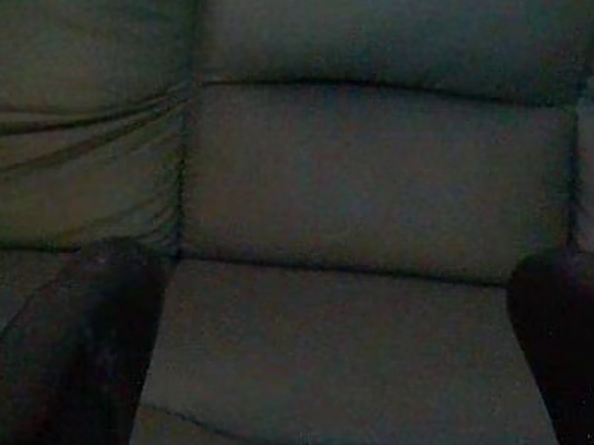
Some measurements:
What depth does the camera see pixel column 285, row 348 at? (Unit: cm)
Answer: 64.0
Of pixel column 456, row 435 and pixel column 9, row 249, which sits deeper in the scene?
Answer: pixel column 9, row 249
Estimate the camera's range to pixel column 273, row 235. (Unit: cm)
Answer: 80.5
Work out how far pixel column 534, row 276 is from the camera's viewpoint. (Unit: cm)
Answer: 9.9
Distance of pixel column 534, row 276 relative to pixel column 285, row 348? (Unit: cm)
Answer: 55.7
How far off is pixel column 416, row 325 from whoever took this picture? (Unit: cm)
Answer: 70.6
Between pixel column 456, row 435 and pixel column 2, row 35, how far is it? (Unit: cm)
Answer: 68.1
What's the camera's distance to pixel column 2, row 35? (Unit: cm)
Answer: 73.7
